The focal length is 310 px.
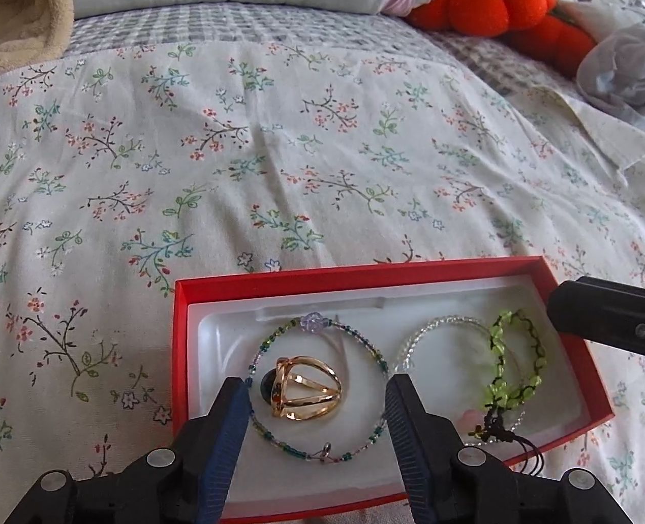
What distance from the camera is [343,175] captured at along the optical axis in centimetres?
28.2

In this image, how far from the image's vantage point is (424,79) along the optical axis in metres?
0.376

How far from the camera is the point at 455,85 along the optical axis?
38.6 cm

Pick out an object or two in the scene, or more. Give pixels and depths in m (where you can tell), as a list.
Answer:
- ring (307, 393)
- box (569, 342)
- bed (268, 159): 0.286 m

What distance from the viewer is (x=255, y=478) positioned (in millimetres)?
115

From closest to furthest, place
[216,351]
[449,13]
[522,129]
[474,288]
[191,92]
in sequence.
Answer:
[216,351]
[474,288]
[191,92]
[522,129]
[449,13]

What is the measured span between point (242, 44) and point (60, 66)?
19.1cm

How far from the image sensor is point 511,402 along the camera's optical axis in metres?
0.139

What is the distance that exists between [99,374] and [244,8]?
0.593 m

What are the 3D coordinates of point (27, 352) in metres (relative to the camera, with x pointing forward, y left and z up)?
(0.151, 0.158, -0.046)

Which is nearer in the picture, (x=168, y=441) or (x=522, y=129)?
(x=168, y=441)

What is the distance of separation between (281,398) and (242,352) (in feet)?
0.091

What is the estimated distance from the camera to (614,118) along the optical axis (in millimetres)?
388

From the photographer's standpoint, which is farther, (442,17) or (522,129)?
(442,17)

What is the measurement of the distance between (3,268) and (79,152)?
13.9 centimetres

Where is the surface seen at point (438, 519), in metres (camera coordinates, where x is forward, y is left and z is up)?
(0.058, -0.023, -0.049)

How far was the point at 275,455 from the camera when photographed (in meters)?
0.122

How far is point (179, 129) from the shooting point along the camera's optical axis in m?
0.296
